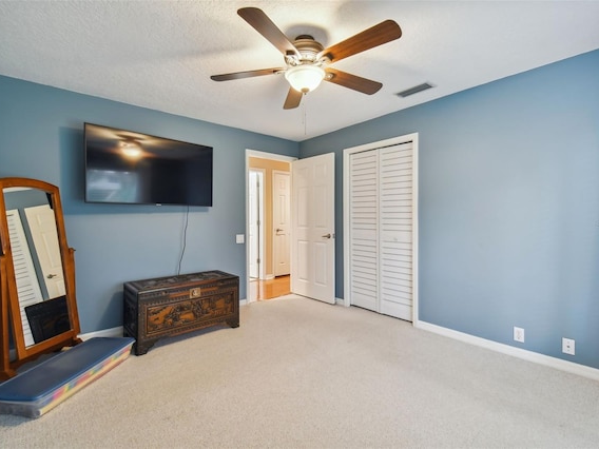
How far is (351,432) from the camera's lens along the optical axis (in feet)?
5.62

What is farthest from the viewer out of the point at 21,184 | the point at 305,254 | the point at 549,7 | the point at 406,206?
the point at 305,254

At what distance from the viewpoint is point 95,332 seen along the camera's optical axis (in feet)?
9.81

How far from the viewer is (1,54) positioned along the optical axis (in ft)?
7.27

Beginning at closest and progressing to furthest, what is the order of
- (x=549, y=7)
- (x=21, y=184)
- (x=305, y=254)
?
(x=549, y=7)
(x=21, y=184)
(x=305, y=254)

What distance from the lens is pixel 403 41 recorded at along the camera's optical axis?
2.12m

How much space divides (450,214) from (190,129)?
10.2 ft

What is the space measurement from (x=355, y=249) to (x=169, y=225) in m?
2.35

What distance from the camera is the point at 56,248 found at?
2621 mm

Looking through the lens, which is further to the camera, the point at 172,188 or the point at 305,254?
the point at 305,254

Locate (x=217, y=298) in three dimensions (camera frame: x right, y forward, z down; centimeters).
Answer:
(-88, 323, 80)

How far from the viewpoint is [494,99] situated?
2752mm

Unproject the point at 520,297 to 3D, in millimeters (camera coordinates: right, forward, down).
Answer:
(1907, 2635, 633)

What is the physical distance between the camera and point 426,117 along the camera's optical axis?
3.26 m

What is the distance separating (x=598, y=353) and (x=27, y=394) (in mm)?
3892

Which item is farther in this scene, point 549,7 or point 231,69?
point 231,69

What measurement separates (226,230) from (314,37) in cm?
257

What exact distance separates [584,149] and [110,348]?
4.02 metres

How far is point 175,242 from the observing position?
11.6 feet

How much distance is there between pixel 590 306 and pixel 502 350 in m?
0.76

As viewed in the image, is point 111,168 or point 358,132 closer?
point 111,168

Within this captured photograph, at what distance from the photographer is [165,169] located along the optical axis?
324cm

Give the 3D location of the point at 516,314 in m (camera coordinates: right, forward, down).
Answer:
(1.89, 2.66, 0.79)
